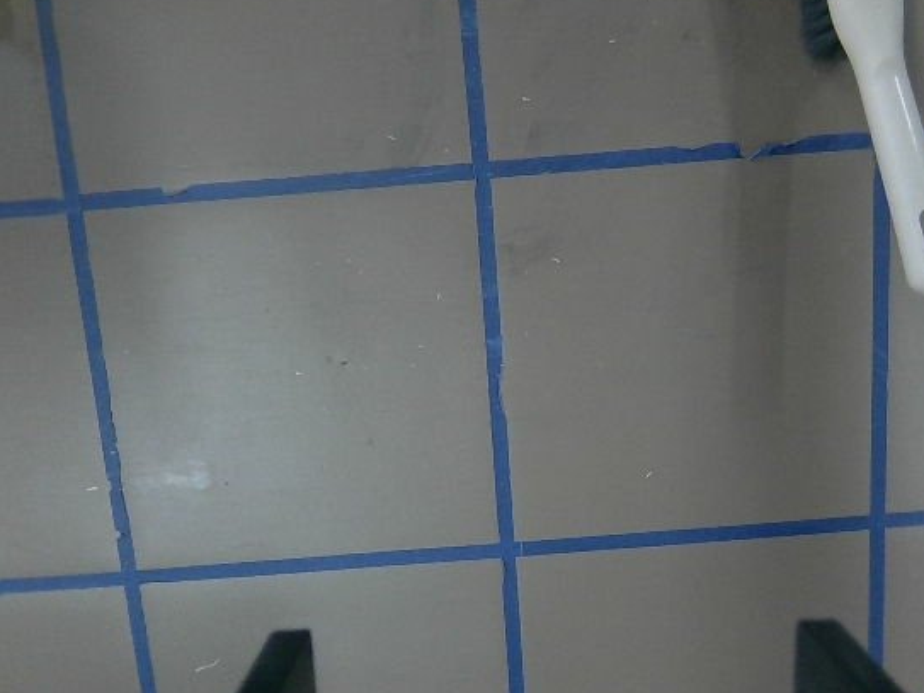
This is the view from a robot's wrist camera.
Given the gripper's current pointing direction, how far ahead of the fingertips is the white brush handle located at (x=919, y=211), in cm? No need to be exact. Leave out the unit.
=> 25
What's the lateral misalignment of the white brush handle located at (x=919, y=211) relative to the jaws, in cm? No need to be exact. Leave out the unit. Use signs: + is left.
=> -20
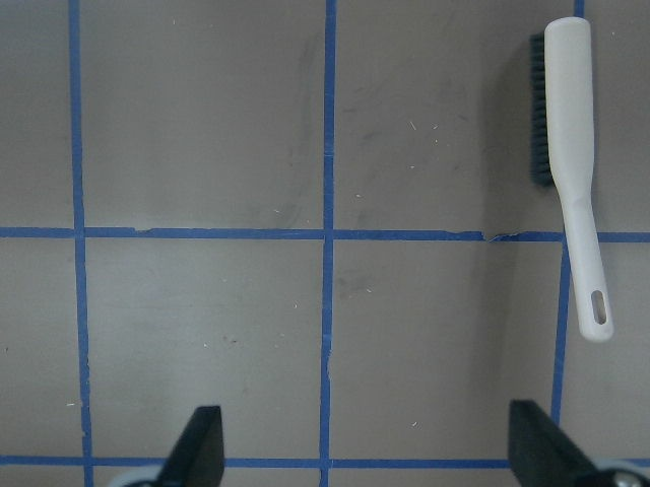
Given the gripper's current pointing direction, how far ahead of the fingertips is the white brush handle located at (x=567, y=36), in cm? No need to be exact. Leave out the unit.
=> 26
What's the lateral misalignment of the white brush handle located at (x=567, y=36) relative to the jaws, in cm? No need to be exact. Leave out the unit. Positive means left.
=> -19
